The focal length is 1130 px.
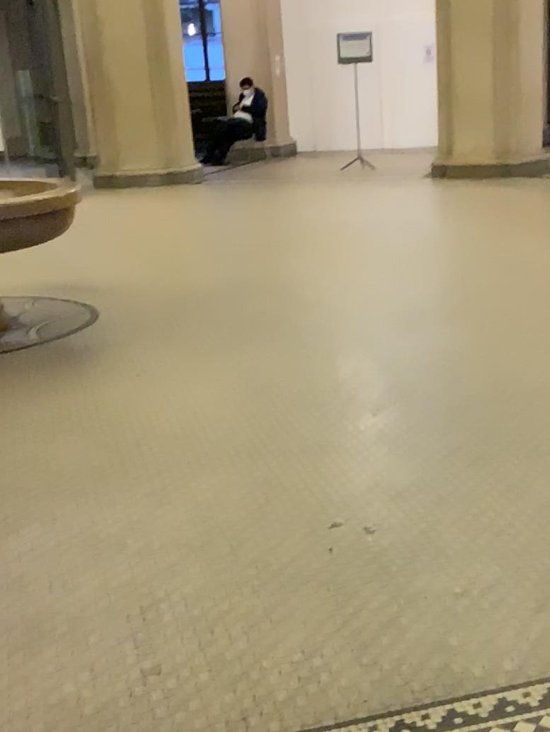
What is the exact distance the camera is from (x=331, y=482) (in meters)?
3.96

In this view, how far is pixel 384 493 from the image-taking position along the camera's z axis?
12.5 ft

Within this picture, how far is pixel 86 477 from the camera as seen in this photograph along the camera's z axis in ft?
13.8

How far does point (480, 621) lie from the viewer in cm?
290

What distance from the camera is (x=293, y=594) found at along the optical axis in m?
3.14

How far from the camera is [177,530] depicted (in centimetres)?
366

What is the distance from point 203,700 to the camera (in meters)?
2.63
